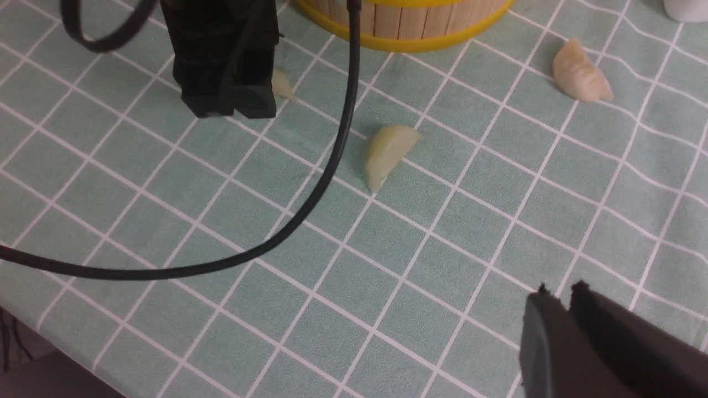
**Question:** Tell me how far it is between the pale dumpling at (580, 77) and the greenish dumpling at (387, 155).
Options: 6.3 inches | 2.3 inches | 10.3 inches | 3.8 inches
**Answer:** 6.3 inches

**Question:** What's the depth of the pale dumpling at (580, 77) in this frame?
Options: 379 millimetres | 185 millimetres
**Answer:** 379 millimetres

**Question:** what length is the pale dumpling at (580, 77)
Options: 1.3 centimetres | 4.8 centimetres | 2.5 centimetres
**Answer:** 4.8 centimetres

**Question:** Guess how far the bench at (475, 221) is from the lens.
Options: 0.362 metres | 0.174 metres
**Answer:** 0.362 metres

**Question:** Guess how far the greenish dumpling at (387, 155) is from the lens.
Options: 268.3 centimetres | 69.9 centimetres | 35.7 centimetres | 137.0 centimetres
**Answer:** 35.7 centimetres

